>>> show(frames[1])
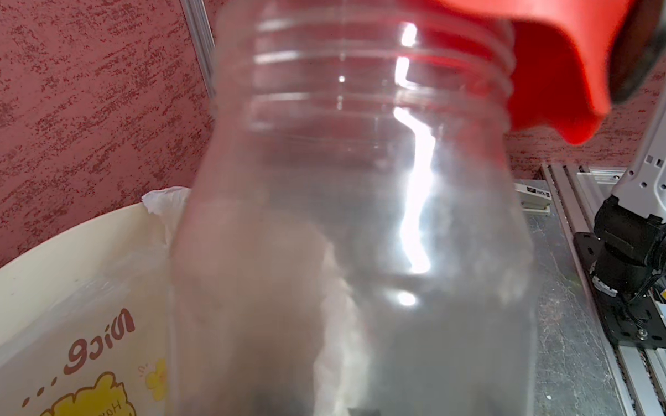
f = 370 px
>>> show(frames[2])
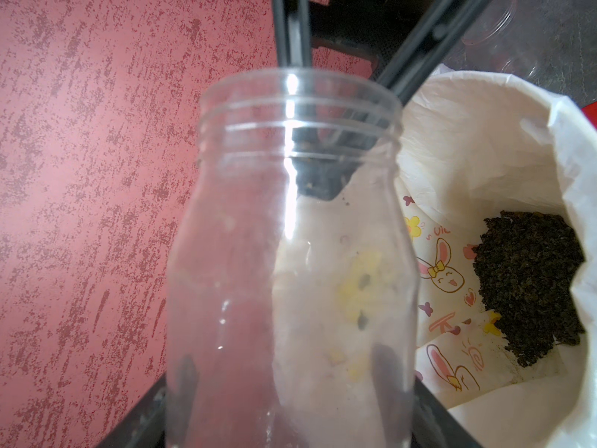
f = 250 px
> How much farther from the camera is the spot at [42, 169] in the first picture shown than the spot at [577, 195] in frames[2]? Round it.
0.39 m
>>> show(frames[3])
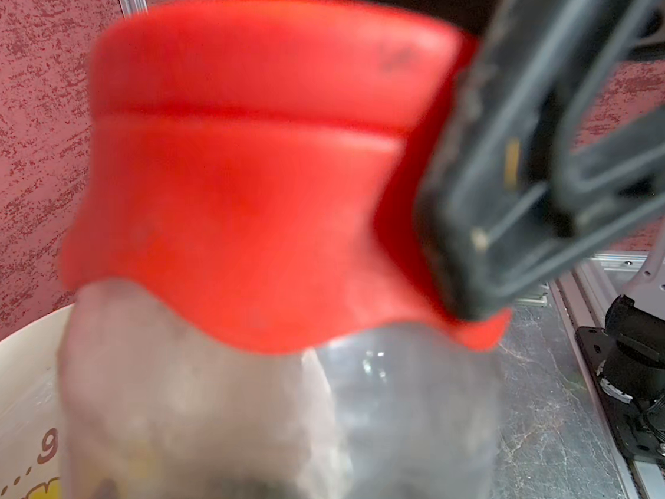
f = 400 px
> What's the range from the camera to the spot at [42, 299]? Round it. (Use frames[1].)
About 0.27 m
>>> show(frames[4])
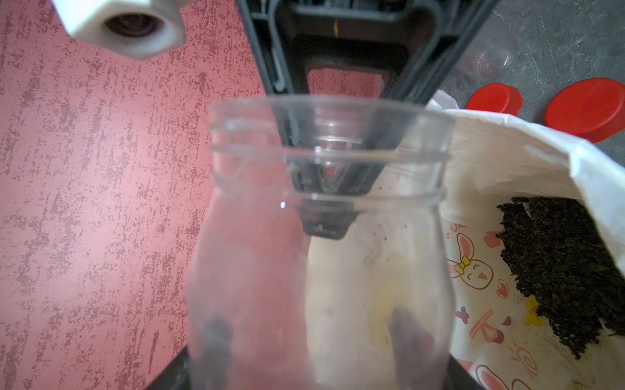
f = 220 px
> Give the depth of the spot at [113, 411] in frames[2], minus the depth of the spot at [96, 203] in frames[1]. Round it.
-0.19 m
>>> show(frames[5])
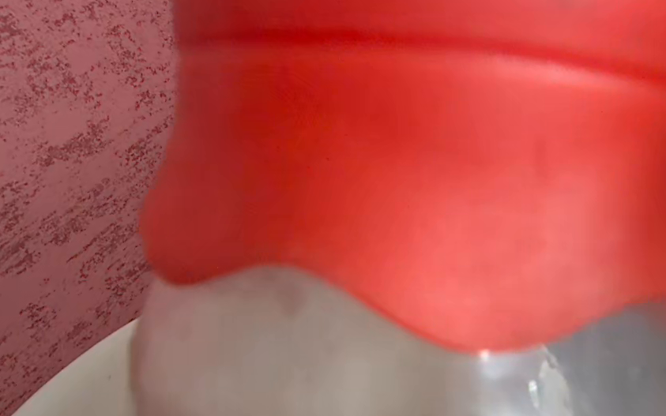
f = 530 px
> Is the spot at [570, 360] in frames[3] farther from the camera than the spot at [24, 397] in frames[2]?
Yes
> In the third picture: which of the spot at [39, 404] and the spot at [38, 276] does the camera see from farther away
The spot at [38, 276]
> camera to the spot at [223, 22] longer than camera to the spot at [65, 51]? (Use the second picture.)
Yes
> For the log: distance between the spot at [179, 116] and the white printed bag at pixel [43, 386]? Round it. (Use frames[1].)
About 0.61 m
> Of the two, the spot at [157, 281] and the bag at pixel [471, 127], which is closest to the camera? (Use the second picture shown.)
The bag at pixel [471, 127]
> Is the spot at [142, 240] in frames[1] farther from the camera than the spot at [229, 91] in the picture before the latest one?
No
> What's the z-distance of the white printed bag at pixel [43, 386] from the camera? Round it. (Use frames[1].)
About 0.25 m
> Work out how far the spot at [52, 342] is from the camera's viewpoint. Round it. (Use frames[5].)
About 0.51 m
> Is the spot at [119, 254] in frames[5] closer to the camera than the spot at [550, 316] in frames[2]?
No
